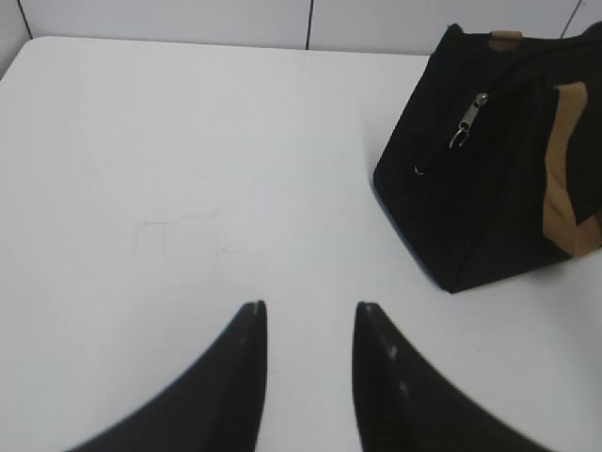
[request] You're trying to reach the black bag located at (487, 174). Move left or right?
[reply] Right
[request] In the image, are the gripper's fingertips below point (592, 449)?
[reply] No
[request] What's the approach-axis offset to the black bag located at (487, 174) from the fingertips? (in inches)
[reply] Approximately 9.5 in
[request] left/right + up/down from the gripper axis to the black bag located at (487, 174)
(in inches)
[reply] Right: 5.4 in, then down: 0.9 in
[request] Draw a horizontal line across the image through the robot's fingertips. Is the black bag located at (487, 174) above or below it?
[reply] Above
